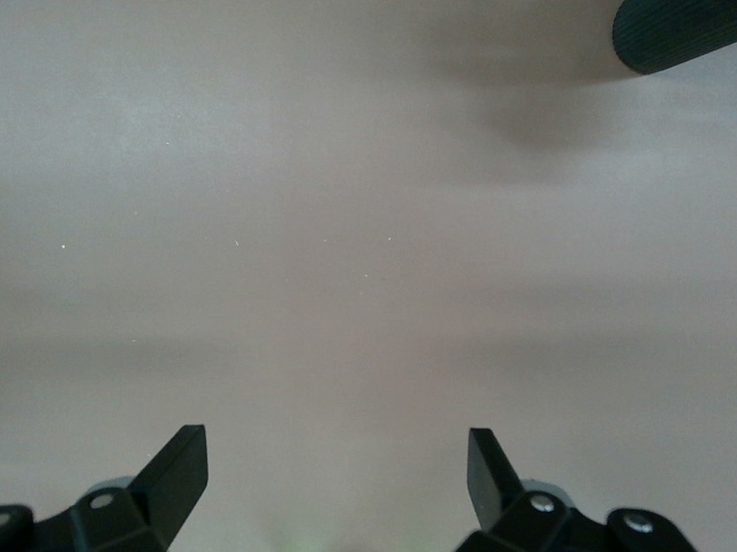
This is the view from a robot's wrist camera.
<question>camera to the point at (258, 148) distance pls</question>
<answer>~53.8 cm.</answer>
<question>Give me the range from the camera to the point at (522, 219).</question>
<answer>~55.8 cm.</answer>
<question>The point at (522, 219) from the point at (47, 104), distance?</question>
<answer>~59.1 cm.</answer>
